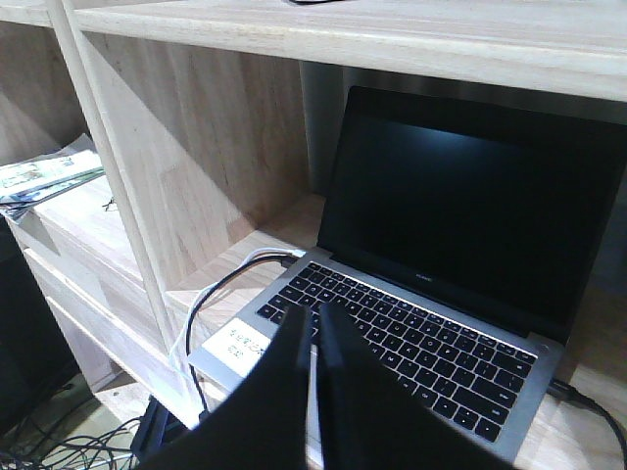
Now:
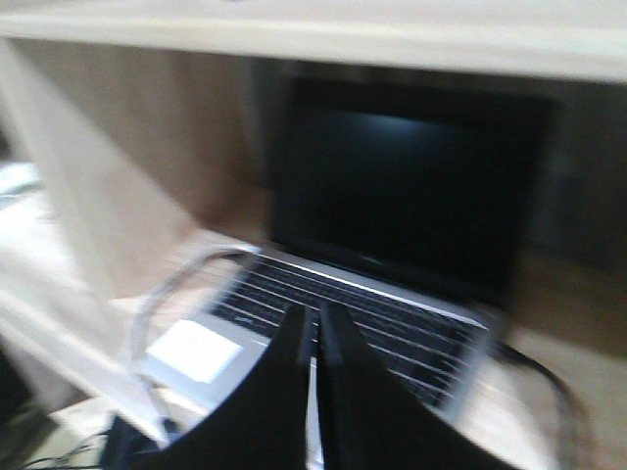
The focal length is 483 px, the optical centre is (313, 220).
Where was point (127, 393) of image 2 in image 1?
[168, 384]
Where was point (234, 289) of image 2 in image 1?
[279, 291]
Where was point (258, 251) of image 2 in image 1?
[306, 256]
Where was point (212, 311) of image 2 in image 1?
[257, 311]
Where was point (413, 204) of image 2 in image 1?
[475, 223]
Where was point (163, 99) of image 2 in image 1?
[227, 99]
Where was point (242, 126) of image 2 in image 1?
[301, 130]
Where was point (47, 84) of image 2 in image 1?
[120, 78]
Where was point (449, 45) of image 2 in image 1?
[548, 63]
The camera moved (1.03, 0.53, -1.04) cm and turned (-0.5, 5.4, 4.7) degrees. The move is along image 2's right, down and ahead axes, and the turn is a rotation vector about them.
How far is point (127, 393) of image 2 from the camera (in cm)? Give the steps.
Match in image 1: (168, 384)
Lens distortion: small
With the camera's turn undone = (168, 384) rotated by (0.5, -5.4, -4.7) degrees = (132, 398)
Shift in x = 132 - 127 = 5 px, too small to triangulate
Depth ≈ 76.0 cm
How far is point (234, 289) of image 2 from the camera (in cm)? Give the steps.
Match in image 1: (279, 291)
Lens distortion: small
With the camera's turn undone = (279, 291) rotated by (0.5, -5.4, -4.7) degrees = (239, 292)
Shift in x = 239 - 234 = 5 px, too small to triangulate
Depth ≈ 56.9 cm
